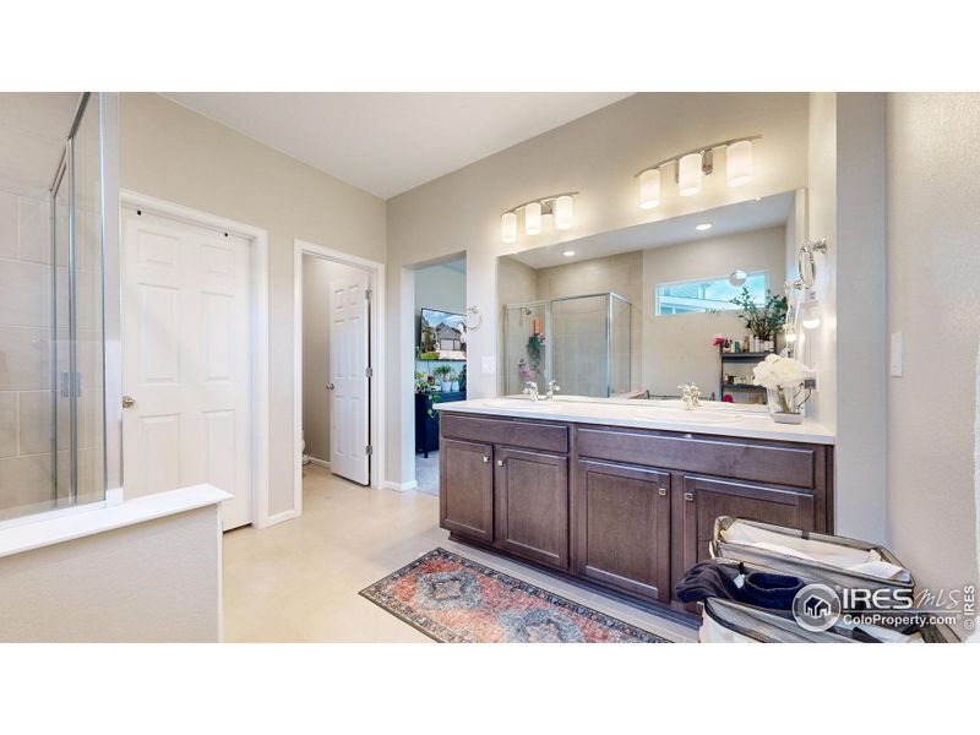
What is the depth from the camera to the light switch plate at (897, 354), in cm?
101.3
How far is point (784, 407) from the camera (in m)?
1.528
